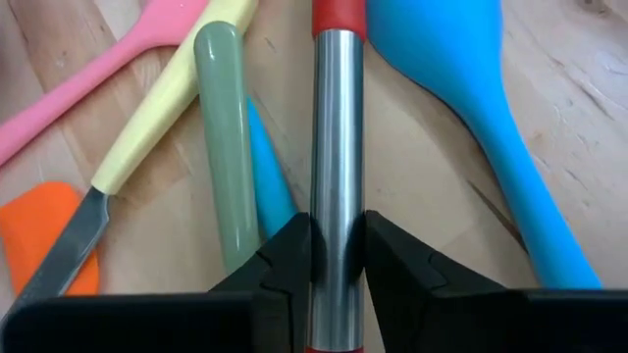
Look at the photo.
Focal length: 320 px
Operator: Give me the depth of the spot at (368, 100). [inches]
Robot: 5.2
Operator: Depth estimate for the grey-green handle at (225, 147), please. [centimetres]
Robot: 11.6
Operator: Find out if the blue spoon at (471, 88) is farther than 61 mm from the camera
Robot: yes
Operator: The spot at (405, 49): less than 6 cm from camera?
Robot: no
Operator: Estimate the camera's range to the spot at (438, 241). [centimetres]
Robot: 11.8
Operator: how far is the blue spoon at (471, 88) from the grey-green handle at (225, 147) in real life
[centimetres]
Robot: 9.5
